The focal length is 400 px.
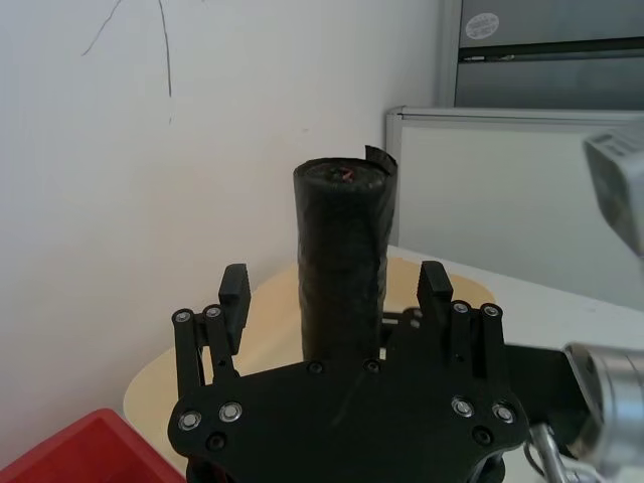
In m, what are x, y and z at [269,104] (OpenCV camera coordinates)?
(-0.068, -0.181, 0.515)

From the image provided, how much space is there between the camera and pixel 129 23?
343mm

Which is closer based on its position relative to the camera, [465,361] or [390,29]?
[465,361]

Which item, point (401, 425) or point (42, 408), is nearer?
point (401, 425)

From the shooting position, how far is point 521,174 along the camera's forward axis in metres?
0.754

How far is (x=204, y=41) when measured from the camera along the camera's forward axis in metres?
0.411

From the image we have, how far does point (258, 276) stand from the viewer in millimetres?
566

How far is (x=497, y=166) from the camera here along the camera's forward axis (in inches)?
30.40

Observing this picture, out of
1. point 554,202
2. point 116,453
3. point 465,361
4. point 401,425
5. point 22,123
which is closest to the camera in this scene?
point 401,425

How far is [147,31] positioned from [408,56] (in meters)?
0.635

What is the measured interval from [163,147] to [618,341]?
66.7cm

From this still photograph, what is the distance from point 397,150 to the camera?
86.5 cm

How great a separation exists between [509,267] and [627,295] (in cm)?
21.1

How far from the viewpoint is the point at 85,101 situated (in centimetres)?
32.8

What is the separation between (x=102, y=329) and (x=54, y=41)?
0.836 feet

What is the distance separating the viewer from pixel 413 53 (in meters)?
0.864

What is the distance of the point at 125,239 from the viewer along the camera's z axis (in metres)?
0.386

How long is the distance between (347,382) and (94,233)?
1.071 feet

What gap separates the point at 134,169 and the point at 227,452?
0.338m

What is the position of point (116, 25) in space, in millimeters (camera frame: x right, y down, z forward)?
(-175, -186, 335)

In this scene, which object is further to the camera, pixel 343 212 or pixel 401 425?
pixel 343 212

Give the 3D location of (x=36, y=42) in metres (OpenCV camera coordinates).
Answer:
(-0.212, -0.149, 0.292)

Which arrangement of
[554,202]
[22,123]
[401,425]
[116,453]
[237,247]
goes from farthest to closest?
[554,202], [237,247], [116,453], [22,123], [401,425]
